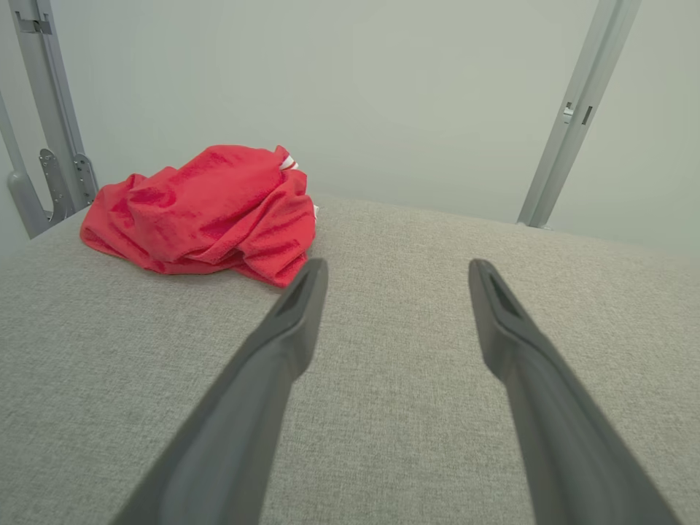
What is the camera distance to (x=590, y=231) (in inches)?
30.01

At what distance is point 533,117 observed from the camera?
64.5cm

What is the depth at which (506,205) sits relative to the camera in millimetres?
749

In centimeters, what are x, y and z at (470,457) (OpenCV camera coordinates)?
(6.7, 11.0, 19.5)

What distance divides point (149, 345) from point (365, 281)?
161mm

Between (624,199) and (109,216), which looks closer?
(109,216)

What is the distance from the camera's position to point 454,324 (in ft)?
0.898

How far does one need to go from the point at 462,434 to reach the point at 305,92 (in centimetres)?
65.0

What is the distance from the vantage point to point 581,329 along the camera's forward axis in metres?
0.279

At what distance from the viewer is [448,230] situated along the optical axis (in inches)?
16.13

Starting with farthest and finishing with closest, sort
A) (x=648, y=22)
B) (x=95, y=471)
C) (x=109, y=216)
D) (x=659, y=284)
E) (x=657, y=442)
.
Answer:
(x=648, y=22) > (x=659, y=284) > (x=109, y=216) > (x=657, y=442) > (x=95, y=471)

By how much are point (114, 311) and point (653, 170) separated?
3.034 feet

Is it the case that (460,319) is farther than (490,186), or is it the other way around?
(490,186)

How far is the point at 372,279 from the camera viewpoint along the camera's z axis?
0.310m

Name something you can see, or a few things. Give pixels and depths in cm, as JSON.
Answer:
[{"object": "red garment", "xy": [204, 212], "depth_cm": 27.4}]

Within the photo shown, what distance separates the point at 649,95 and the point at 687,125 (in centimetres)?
11.0

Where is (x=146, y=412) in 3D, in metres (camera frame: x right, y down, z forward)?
(-0.111, 0.083, 0.206)

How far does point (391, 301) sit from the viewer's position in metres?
0.289
